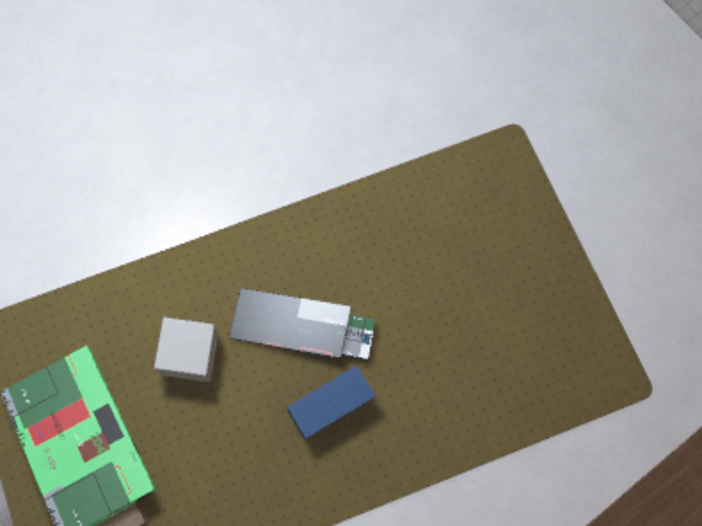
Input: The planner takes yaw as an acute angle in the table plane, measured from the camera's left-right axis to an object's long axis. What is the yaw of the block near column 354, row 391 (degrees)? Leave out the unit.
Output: 32
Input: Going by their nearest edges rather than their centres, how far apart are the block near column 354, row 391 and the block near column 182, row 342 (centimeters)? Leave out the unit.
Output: 8.9
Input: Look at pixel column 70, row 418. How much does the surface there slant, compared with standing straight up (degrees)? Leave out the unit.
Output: 80
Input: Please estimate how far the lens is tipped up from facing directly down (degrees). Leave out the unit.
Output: 17
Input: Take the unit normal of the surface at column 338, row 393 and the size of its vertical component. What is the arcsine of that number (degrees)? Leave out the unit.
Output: 90
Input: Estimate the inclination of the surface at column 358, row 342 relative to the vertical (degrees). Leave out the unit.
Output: 90
